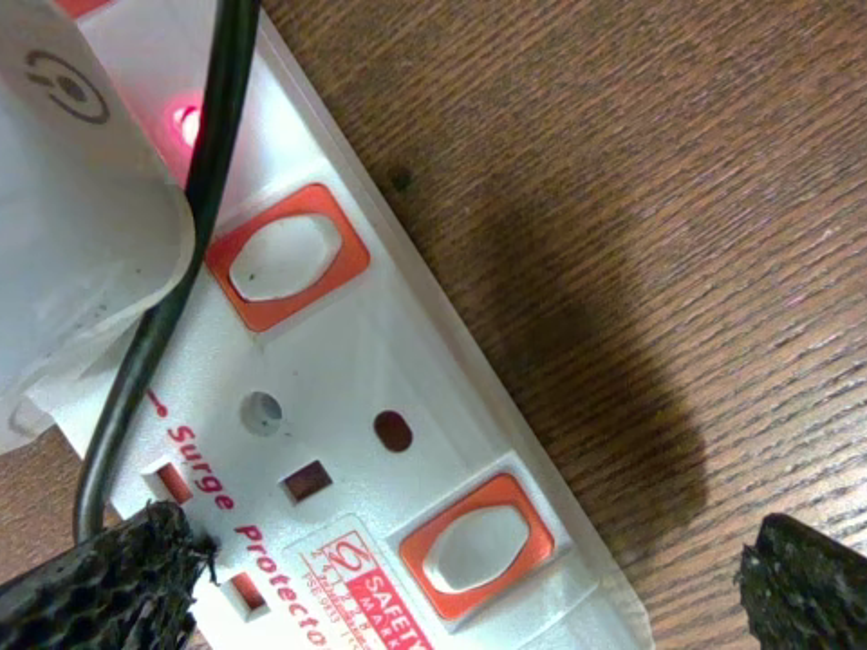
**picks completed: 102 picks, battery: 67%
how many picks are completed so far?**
102 picks

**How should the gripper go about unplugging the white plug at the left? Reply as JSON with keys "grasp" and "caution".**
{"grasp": "grip the plug body and pull straight out of the socket", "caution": "don't pull on the cable, and switch the outlet off first"}

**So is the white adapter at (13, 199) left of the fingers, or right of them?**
left

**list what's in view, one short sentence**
A white power strip with red-framed rocker switches, a white plug, a black cable, a brown wood-grain surface and dark gripper tips.

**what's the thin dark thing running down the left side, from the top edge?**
a black cable

